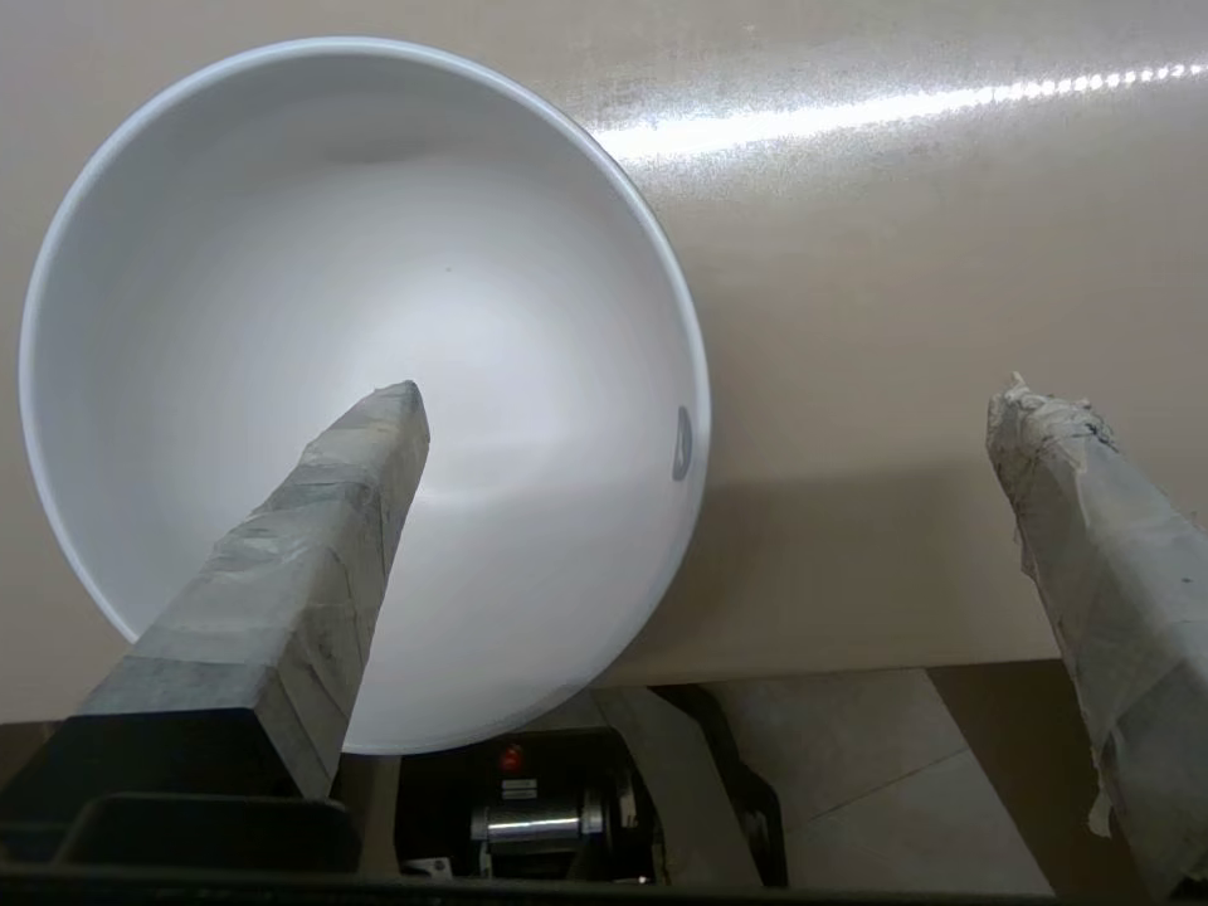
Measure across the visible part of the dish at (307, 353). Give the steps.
Real size ≈ 11.3 cm
Edge pixels: (52, 224), (688, 545)
Size in pixels = sqrt((688 - 52)^2 + (545 - 224)^2) = 712 px
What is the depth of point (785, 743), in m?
1.17
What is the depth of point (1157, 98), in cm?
17.0
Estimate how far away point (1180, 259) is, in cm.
17.4
